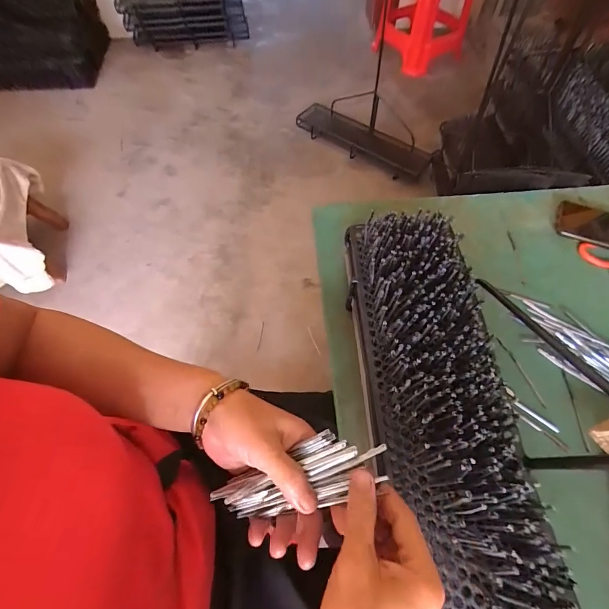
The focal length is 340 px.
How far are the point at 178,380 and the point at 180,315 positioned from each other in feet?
3.14

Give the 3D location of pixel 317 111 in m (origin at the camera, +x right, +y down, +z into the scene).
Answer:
(0.060, -0.889, 1.532)

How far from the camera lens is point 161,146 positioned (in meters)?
1.57

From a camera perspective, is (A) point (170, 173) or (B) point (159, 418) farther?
(A) point (170, 173)

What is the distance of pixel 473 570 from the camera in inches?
11.38

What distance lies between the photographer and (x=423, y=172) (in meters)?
1.42

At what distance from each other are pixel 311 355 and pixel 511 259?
67.3cm

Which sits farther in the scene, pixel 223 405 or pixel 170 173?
pixel 170 173

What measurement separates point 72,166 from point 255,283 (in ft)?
3.66

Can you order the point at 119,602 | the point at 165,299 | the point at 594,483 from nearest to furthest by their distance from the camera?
the point at 119,602, the point at 594,483, the point at 165,299

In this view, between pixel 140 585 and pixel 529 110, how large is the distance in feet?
4.74

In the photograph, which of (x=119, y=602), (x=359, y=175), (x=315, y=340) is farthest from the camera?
(x=359, y=175)

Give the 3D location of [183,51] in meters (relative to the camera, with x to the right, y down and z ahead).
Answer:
(-0.656, -1.389, 1.859)

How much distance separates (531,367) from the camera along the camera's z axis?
0.45 meters

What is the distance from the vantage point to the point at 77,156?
164.8 centimetres

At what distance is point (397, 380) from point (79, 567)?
10.76 inches

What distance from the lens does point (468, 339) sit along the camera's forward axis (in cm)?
33.6

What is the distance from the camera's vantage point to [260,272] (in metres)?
1.29

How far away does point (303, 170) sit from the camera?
5.138 feet

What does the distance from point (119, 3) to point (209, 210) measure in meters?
1.39

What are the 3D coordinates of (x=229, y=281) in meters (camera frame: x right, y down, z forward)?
(-0.272, -0.090, 1.274)

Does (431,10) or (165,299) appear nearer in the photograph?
(165,299)

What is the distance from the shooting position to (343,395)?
1.532ft
